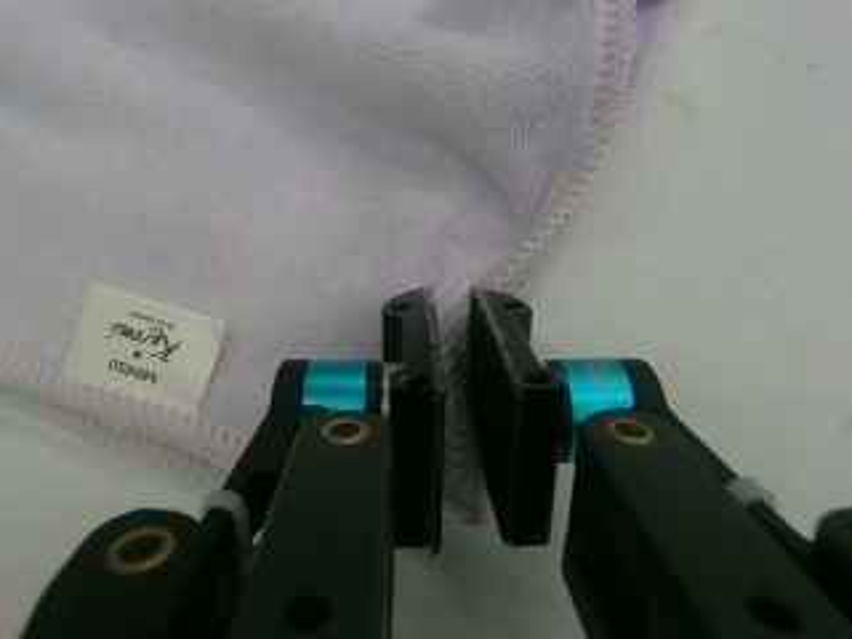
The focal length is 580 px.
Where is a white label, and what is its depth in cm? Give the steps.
Location: (142, 350)
Edges: (129, 397), (158, 300)
Apparent span = sqrt((158 - 129)^2 + (397 - 300)^2) = 101 px
Real span: about 2.2 cm
Depth = focal length * real span / apparent span = 580 * 2.2 / 101 = 12.6 cm
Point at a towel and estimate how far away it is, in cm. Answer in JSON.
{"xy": [227, 131], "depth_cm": 13.5}
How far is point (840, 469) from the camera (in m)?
0.098
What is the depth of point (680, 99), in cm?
14.5
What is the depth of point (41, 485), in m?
0.107
